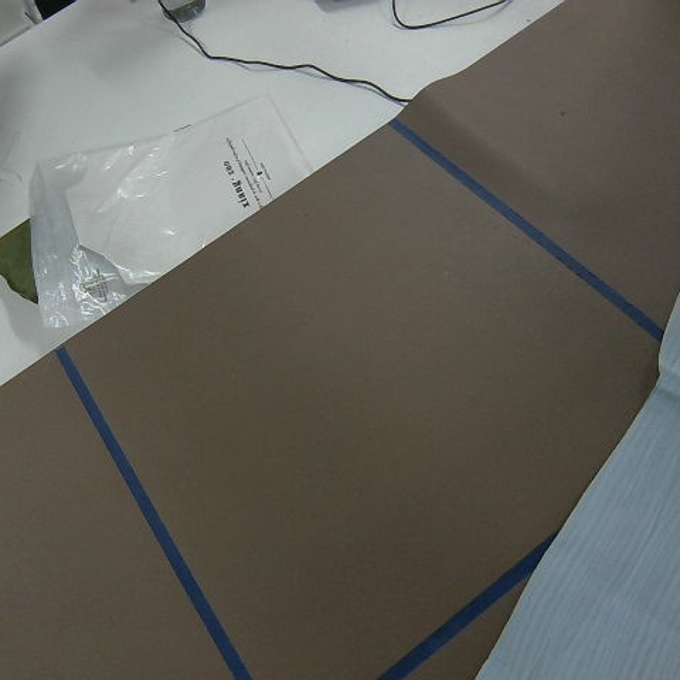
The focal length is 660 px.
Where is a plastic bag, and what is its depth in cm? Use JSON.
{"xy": [119, 213], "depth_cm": 81.7}
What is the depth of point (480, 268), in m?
0.574
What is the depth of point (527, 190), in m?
0.603
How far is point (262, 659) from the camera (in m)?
0.460
